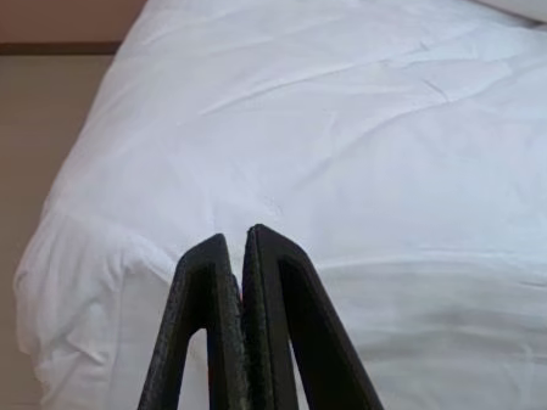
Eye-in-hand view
Could you tell me how far apart the point at (239, 197) and the point at (176, 110) really are?
12.8 centimetres

Can you measure the point at (305, 66) to the point at (390, 194)?
21.8 centimetres

Out of the point at (390, 194) and the point at (128, 59), which is closer in?
the point at (390, 194)

Depth estimate for the point at (420, 134), please.
55.7 centimetres

Which is the more faraway one, the point at (239, 197) or the point at (305, 66)?
the point at (305, 66)

How far away from the viewer does the point at (176, 110) sit?
59.7 centimetres

Measure the straight-line distance from the point at (128, 59) to the point at (177, 123).
23.4 centimetres

